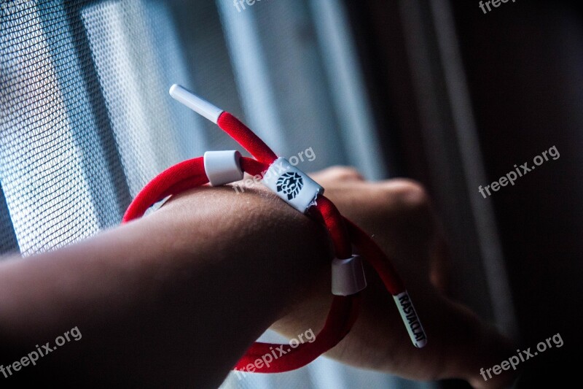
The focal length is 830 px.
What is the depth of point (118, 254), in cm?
20.4
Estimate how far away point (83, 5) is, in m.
0.27
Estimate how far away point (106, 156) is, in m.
0.27
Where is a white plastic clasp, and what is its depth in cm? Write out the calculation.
Location: (291, 185)
Edge pixels: (269, 168), (314, 201)
Apparent size = √((314 − 269)² + (201 − 168)²) = 56 px
Physical size ≈ 1.6 cm
Distance from the camera = focal length × physical size / apparent size = 830 × 1.6 / 56 = 23.7 cm
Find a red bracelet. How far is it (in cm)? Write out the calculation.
Location: (303, 203)
Edge pixels: (170, 89), (415, 345)
Apparent size = √((415 − 170)² + (345 − 89)²) = 354 px
Physical size ≈ 10.4 cm
Distance from the camera = focal length × physical size / apparent size = 830 × 10.4 / 354 = 24.4 cm
